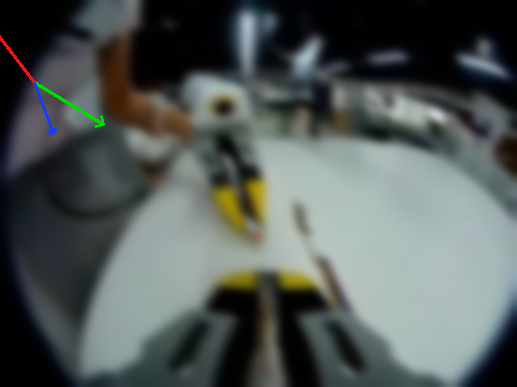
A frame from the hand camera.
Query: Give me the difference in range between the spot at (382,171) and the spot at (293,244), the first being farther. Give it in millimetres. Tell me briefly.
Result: Approximately 158 mm.
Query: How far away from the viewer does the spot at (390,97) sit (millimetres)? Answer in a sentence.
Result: I'd estimate 2850 mm.
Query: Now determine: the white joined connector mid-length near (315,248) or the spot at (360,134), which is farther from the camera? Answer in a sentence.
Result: The spot at (360,134) is the more distant one.
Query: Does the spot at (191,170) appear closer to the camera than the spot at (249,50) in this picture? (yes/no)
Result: Yes
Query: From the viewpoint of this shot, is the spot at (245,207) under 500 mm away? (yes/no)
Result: Yes
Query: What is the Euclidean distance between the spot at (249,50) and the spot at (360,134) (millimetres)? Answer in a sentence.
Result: The distance is about 3918 mm.
